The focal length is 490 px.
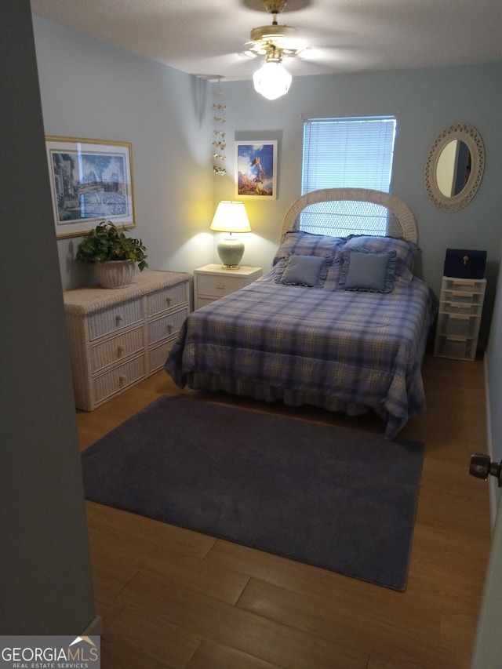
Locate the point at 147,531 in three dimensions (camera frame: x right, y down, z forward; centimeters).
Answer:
(-45, 85, 213)

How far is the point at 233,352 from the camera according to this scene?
3225 mm

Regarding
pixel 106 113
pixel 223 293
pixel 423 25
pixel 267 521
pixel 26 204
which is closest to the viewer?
pixel 26 204

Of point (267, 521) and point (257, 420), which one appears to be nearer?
point (267, 521)

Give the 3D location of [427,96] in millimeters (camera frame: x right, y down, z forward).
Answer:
(1455, -1964, 4082)

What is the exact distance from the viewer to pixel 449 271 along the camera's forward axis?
407cm

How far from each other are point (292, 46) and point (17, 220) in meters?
2.95

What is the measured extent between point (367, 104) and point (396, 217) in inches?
39.2

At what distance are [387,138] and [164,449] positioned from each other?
3270 millimetres

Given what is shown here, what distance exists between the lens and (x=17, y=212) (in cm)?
115

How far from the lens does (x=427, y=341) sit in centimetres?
431

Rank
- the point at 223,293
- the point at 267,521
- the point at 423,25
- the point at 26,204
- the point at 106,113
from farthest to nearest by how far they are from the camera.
the point at 223,293 → the point at 106,113 → the point at 423,25 → the point at 267,521 → the point at 26,204

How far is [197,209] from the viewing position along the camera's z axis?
4824 millimetres

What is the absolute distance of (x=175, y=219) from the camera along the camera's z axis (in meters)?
4.49

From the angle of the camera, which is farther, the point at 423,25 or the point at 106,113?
the point at 106,113

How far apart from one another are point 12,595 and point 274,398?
215 cm

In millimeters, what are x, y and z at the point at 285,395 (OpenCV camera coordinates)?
(221, 396, 3199)

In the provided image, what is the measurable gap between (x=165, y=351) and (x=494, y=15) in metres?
3.02

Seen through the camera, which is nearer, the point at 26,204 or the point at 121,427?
the point at 26,204

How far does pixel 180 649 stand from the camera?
5.24 feet

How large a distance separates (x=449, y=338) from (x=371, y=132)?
75.4 inches

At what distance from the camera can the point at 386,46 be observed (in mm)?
3381

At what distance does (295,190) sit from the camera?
473cm
